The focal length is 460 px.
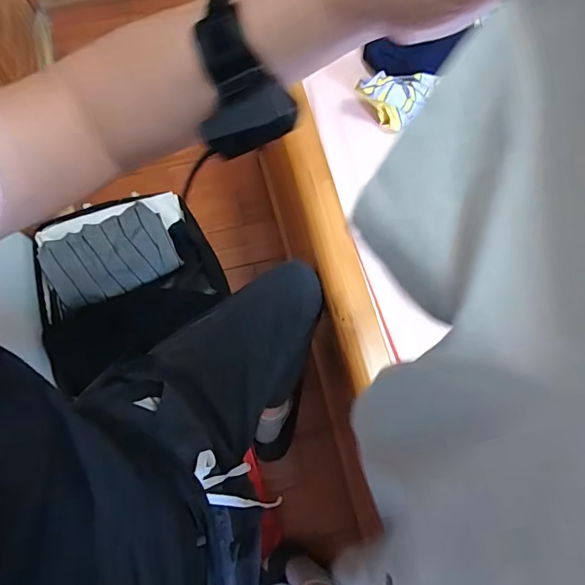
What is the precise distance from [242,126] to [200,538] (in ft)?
1.239

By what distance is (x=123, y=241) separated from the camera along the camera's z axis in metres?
0.988

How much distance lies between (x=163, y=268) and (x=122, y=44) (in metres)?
0.701

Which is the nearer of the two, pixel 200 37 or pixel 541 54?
pixel 541 54

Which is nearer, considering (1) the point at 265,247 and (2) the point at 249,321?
(2) the point at 249,321

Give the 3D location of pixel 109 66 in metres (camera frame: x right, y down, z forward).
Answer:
(-0.130, -0.160, 0.325)

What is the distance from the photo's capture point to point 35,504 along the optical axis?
0.265 meters

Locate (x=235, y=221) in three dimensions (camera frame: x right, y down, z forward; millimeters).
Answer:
(-162, -202, 1298)

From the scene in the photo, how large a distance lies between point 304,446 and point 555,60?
41.37 inches

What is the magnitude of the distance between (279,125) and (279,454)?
38.09 inches

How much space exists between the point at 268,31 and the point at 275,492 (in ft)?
3.469

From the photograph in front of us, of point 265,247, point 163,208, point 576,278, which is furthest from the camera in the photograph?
point 265,247

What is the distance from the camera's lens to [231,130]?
0.318 meters

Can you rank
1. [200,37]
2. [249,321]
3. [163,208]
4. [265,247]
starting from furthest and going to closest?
[265,247], [163,208], [249,321], [200,37]

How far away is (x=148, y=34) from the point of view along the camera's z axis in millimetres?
317

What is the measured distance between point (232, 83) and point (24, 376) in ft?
0.831

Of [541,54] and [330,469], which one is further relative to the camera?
[330,469]

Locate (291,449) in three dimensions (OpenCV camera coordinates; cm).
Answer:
(-0.3, 39.4, 113.6)

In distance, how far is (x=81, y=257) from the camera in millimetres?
983

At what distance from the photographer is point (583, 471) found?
173 millimetres

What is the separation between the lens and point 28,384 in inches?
12.66

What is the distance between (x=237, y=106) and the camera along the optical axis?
1.038 feet

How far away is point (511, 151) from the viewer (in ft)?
0.682
